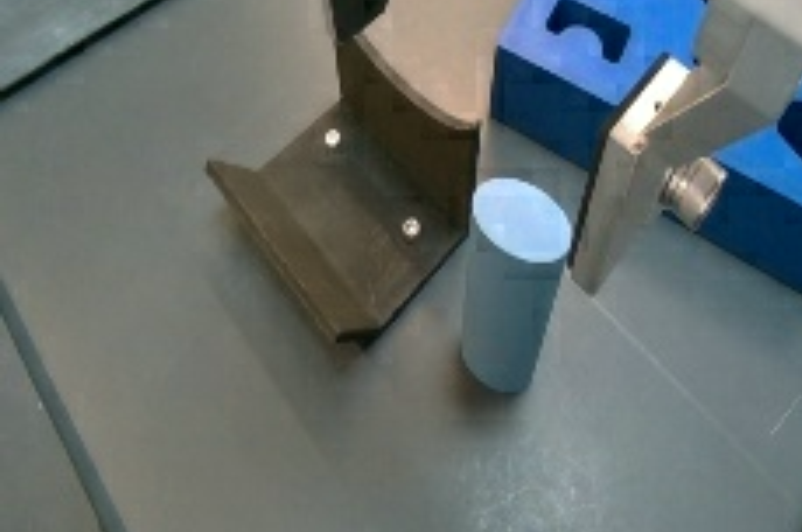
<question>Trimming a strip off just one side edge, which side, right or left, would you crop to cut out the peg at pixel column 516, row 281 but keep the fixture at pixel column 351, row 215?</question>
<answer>Right.</answer>
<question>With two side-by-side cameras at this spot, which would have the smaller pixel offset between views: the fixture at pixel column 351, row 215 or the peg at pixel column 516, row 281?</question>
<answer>The fixture.</answer>
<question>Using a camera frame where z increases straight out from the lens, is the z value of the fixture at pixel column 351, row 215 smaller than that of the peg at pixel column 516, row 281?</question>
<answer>No.</answer>
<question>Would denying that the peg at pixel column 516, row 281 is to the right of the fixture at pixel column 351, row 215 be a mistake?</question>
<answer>Yes.</answer>
